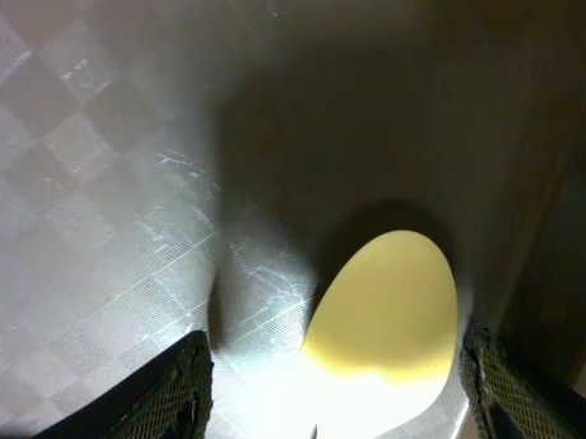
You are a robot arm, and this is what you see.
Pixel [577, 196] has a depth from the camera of 81 mm.
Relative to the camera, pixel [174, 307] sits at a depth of 102 mm.
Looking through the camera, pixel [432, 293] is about 83 mm away.
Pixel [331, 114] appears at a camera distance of 83 mm.
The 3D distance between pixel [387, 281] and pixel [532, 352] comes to 42 mm.
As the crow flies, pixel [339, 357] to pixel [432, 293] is 23 mm.
